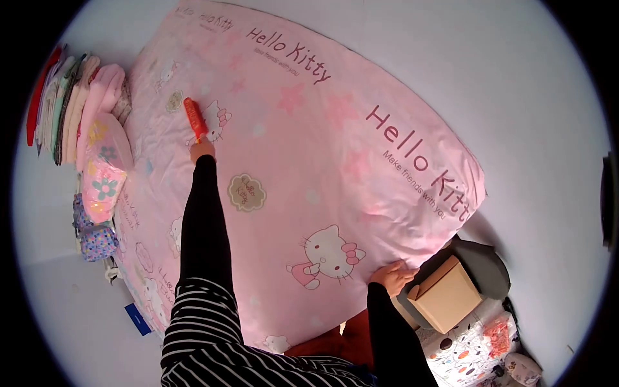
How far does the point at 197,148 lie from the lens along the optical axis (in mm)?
473

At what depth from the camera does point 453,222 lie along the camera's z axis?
0.46 metres

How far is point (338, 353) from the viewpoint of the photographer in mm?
474

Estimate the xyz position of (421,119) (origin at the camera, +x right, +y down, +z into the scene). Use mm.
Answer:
(285, -216, 437)

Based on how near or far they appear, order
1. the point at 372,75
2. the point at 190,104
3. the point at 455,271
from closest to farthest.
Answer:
the point at 372,75 → the point at 190,104 → the point at 455,271

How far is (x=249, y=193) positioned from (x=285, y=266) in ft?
0.82

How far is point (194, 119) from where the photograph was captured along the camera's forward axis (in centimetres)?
53.4

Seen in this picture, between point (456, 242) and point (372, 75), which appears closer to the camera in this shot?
point (372, 75)

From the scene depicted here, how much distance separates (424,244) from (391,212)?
0.14 metres

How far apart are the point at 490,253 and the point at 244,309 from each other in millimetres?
961

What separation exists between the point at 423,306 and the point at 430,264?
7.65 inches

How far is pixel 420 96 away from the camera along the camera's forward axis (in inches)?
16.44

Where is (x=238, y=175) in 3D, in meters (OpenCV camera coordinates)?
(-0.235, -0.082, 0.589)

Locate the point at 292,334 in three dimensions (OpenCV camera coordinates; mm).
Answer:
(-77, 477, 594)

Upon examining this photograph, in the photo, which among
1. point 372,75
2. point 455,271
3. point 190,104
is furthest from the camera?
point 455,271

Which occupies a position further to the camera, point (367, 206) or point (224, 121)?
point (224, 121)

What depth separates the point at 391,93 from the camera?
455 mm

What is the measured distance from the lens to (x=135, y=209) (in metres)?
0.77

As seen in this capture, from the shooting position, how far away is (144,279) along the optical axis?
77.9 centimetres

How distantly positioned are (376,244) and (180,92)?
972mm

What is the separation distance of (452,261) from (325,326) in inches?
23.00

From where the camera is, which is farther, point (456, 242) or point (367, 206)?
point (456, 242)

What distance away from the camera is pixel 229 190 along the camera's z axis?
60.0cm
